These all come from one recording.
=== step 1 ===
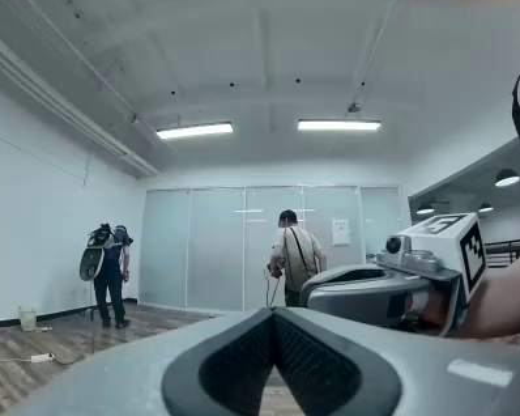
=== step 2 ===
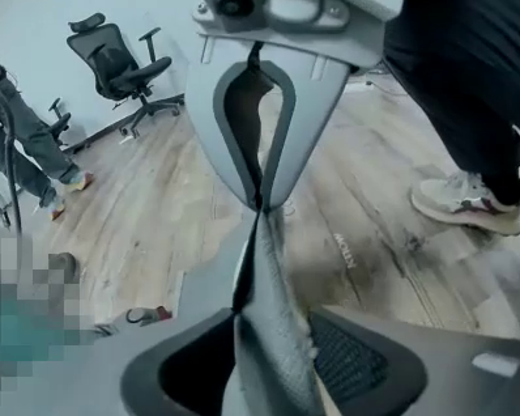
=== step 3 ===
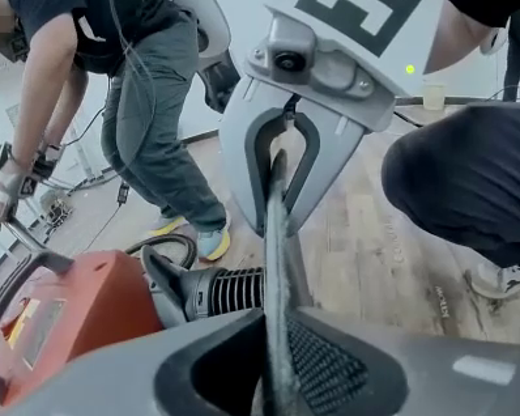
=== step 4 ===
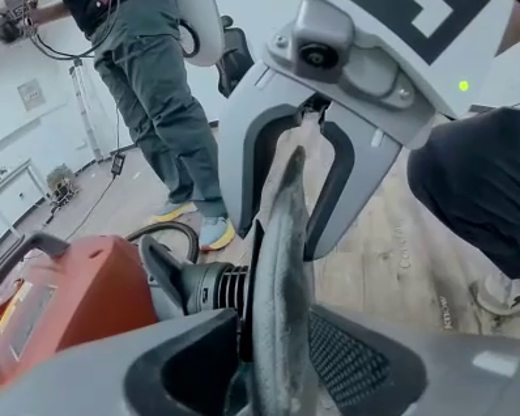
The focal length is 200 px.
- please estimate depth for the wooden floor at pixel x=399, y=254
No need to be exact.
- About 0.5m
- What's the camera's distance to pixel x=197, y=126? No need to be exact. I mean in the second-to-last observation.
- About 2.6m
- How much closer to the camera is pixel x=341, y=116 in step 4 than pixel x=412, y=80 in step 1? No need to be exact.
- 2.4m
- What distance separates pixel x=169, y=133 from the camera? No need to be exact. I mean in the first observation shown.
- About 2.9m
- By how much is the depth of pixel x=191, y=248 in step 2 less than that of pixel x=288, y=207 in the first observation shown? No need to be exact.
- 3.2m
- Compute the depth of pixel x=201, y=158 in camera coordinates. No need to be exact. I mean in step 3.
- About 1.9m
